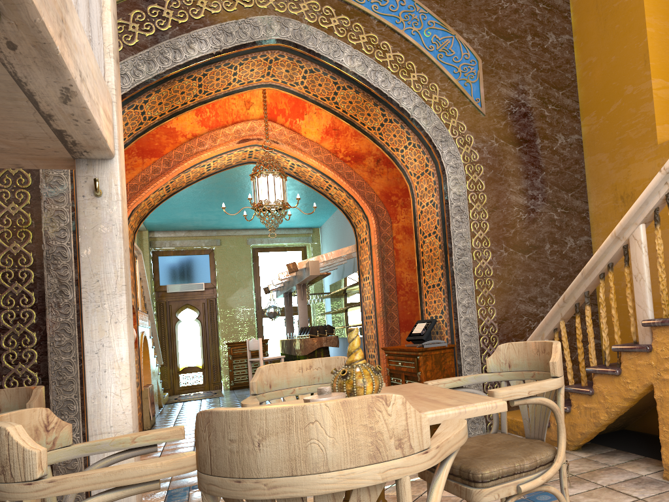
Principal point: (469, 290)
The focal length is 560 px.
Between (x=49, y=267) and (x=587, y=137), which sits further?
(x=587, y=137)

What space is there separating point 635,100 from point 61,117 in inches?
220

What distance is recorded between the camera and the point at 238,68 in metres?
6.05

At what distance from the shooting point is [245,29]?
18.3ft

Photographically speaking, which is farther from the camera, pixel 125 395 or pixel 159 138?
pixel 159 138

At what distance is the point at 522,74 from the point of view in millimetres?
7069

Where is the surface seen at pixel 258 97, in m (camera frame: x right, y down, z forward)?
(-3.23, -2.93, 8.41)

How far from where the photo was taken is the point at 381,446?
136 cm

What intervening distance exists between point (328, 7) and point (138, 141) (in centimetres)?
388

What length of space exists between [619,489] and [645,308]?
52.7 inches

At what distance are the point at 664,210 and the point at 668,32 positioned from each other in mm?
2085

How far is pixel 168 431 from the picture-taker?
224 cm

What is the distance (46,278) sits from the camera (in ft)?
15.6

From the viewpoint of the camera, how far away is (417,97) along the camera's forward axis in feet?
20.7

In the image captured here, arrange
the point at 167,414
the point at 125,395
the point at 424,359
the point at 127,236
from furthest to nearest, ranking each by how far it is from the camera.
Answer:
1. the point at 167,414
2. the point at 424,359
3. the point at 127,236
4. the point at 125,395

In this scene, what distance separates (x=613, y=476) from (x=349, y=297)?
32.9 feet

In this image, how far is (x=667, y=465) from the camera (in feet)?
13.4

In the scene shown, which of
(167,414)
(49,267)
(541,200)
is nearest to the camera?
(49,267)

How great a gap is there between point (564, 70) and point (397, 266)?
410cm

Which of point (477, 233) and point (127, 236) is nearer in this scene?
point (127, 236)

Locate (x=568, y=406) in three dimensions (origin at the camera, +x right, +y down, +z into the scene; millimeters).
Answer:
(949, 1071, 5173)

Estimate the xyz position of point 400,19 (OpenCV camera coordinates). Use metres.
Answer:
(-0.84, -3.11, 6.39)

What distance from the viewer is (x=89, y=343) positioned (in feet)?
10.3
